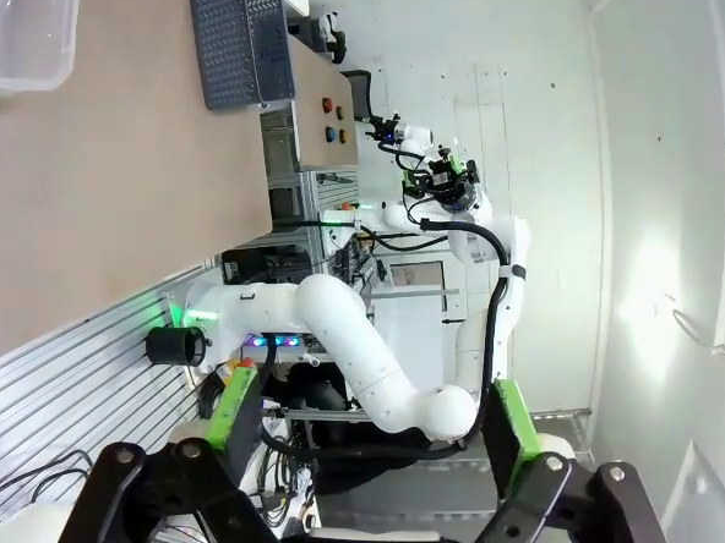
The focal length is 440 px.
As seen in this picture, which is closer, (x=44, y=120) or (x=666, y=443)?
(x=44, y=120)

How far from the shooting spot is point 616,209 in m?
2.966

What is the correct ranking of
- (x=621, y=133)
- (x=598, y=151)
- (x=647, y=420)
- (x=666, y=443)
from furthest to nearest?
(x=598, y=151) > (x=621, y=133) > (x=647, y=420) > (x=666, y=443)

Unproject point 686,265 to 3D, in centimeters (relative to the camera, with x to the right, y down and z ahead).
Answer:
(183.3, -3.5, 204.6)

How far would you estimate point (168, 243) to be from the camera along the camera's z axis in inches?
28.13

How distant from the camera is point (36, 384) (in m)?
0.540

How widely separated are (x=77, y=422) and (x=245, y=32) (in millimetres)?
776

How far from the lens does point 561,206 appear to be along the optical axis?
3160mm

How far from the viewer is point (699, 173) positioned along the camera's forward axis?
6.027 ft

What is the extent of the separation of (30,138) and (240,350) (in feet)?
2.305

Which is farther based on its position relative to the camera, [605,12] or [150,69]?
[605,12]

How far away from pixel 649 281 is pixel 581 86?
1.560 metres

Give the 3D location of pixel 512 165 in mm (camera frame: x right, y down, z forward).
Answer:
(1137, -801, 3175)

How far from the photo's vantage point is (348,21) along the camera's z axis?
316.0 cm

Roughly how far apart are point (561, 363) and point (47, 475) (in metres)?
3.648

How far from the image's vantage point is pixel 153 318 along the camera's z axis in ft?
2.815

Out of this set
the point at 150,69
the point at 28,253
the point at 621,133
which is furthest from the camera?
the point at 621,133

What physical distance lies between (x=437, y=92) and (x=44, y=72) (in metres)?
3.106

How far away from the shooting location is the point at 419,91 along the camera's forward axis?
3186 millimetres

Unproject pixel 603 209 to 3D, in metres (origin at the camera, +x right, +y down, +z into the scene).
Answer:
(1.875, -0.483, 3.095)

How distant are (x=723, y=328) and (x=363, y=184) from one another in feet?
8.604

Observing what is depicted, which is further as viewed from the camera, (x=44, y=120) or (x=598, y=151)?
(x=598, y=151)

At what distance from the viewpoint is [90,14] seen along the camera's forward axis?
1.619 ft
